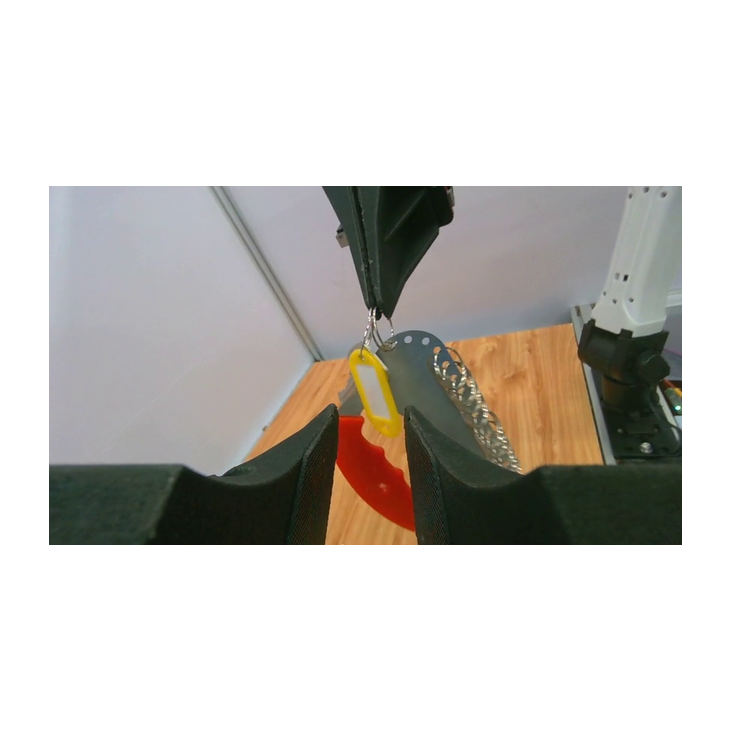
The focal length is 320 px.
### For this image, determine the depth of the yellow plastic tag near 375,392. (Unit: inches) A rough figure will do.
7 inches.

